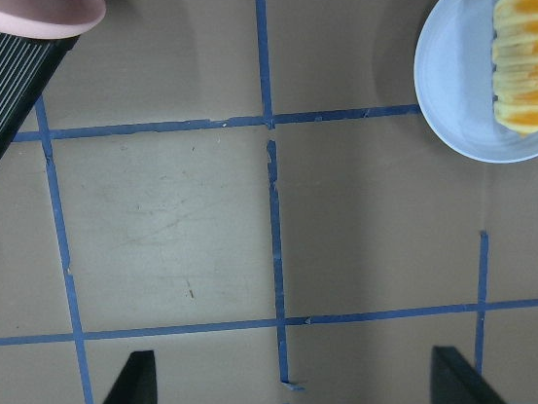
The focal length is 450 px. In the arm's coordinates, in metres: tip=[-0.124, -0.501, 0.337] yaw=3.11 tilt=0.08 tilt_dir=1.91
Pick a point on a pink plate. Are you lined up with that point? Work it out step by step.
Pink plate: at (34, 0)
Where the gripper would land: (258, 191)
Error right in the image ~ -0.178 m
Error up in the image ~ 0.178 m
Image right, in the arm's axes = (cos(yaw), sin(yaw)) = (cos(3.11), sin(3.11)) = (-1.000, 0.032)
Image up, in the arm's axes = (-sin(yaw), cos(yaw)) = (-0.032, -1.000)
Move = error right * image right + error up * image up = -0.178 * (-1.000, 0.032) + 0.178 * (-0.032, -1.000) = (0.172, -0.184) m
Goal = tip + move = (-0.124, -0.501) + (0.172, -0.184) = (0.048, -0.685) m
Distance to move = sqrt(0.172**2 + (-0.184)**2) = 0.252 m
Lined up (within 0.02 m)? 0.252 >= 0.02, so no
